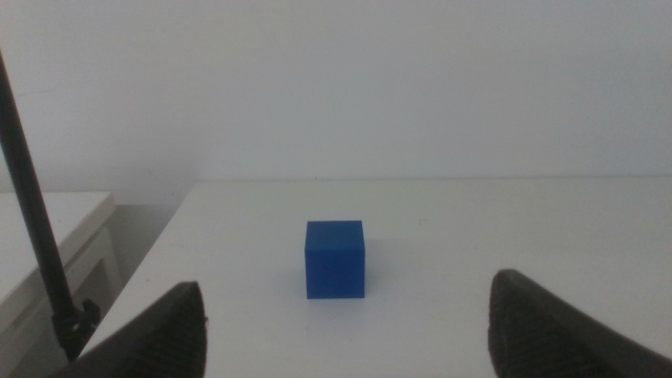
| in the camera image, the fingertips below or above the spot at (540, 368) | above |
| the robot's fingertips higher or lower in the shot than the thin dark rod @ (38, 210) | lower |
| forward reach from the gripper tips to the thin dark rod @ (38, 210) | 0.29m |
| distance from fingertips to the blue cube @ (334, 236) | 0.30m |
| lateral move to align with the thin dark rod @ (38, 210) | 0.27m to the left |
